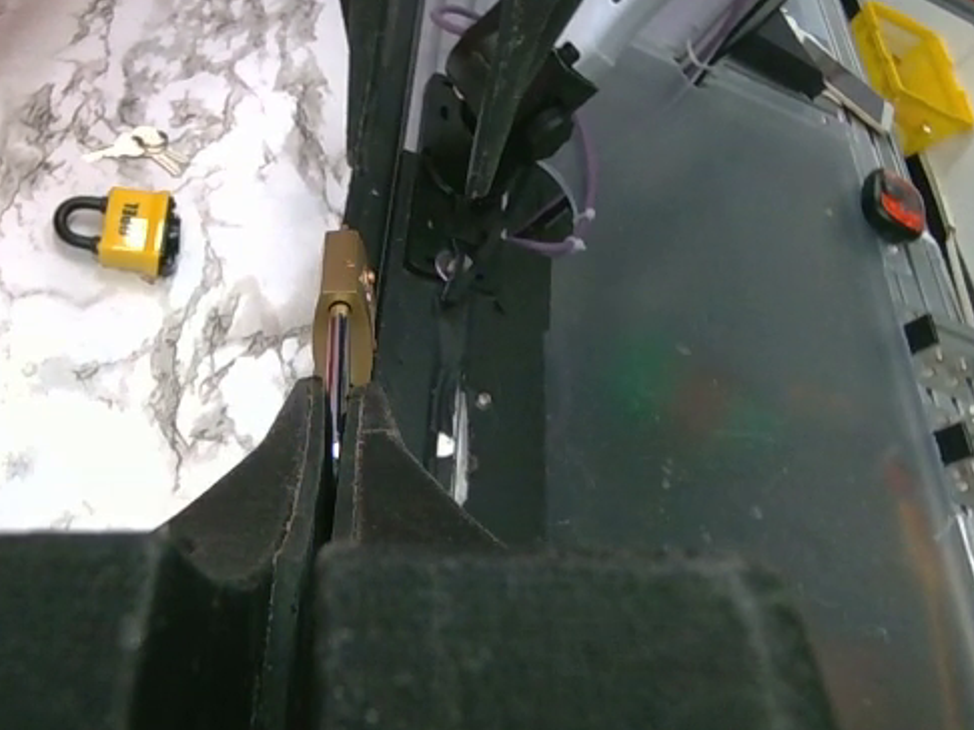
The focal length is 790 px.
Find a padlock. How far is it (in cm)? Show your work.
Location: (137, 241)
Edges: (113, 267), (121, 190)
Size in the image = sqrt((121 - 113)^2 + (267 - 190)^2) = 77 px
Physical size: about 4.5 cm
Depth = focal length * physical size / size in the image = 790 * 4.5 / 77 = 46.2 cm
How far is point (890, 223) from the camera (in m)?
0.773
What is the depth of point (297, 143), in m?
0.560
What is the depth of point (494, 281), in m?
0.559
